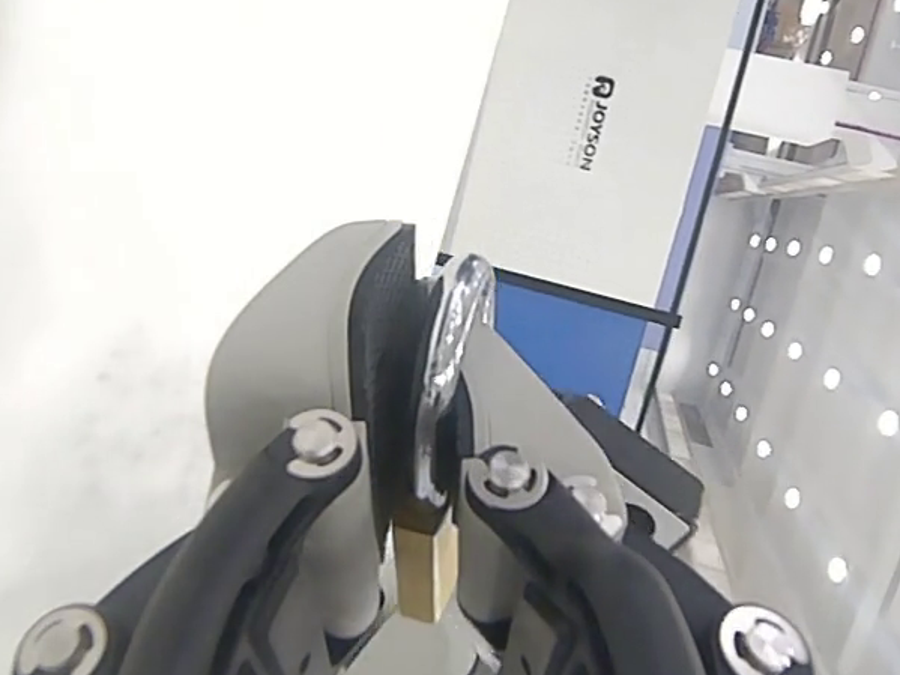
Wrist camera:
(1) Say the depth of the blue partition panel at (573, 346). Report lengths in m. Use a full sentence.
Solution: In this image, the depth of the blue partition panel at (573, 346) is roughly 3.080 m.
